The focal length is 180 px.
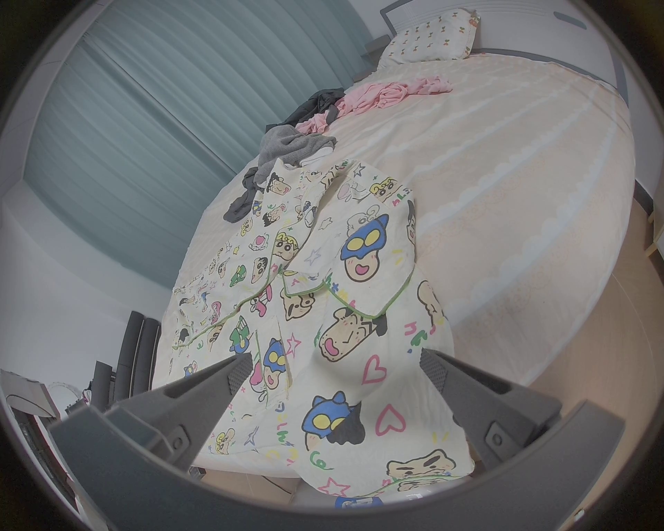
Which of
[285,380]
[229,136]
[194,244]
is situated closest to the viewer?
[285,380]

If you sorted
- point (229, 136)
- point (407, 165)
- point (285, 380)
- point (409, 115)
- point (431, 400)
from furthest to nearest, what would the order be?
point (229, 136) → point (409, 115) → point (407, 165) → point (285, 380) → point (431, 400)

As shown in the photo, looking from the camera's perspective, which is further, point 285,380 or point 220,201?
point 220,201

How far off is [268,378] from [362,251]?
15.7cm

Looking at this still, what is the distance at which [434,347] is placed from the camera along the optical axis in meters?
0.097

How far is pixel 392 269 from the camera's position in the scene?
12.8cm

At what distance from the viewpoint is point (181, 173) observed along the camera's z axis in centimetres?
112.3

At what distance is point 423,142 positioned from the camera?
0.719 ft

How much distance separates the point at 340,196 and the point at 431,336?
0.699 ft

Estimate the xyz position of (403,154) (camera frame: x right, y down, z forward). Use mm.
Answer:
(105, -165, 228)

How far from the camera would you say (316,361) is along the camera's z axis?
0.444 ft

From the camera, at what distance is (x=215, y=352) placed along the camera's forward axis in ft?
0.734

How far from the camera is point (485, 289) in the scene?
0.105 metres

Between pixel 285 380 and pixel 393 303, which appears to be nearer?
pixel 393 303

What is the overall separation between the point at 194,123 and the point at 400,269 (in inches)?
68.42

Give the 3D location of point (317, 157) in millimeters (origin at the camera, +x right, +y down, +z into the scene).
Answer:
(-33, -249, 373)

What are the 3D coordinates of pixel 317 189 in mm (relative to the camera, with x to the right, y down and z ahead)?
(-23, -115, 260)

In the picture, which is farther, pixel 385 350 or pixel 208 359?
pixel 208 359

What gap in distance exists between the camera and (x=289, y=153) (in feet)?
1.260

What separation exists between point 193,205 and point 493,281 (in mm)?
1955

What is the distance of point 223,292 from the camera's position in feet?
1.033

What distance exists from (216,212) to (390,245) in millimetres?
951

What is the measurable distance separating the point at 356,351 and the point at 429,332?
54 mm
